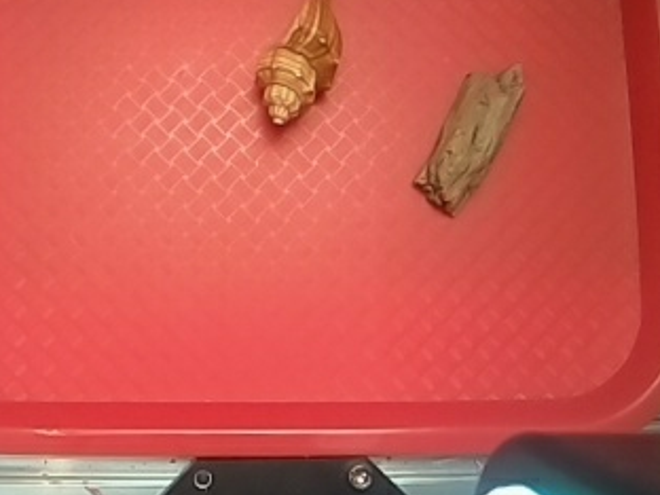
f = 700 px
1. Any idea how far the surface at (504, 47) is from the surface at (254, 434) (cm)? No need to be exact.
Around 20 centimetres
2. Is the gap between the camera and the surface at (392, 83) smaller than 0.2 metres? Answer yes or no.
No
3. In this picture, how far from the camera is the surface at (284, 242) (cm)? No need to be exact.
Around 29 centimetres
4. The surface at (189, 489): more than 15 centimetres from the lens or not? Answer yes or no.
Yes
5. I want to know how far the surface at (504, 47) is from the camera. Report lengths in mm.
Around 322 millimetres
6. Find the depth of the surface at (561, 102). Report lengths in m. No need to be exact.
Around 0.32 metres
